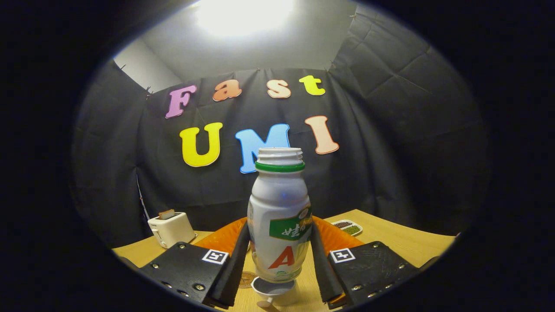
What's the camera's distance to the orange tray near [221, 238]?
0.090 m
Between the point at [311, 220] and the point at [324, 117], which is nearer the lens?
The point at [311, 220]
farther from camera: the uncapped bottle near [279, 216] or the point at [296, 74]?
The point at [296, 74]
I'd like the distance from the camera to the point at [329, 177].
0.831 m
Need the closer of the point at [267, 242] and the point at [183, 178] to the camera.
The point at [267, 242]
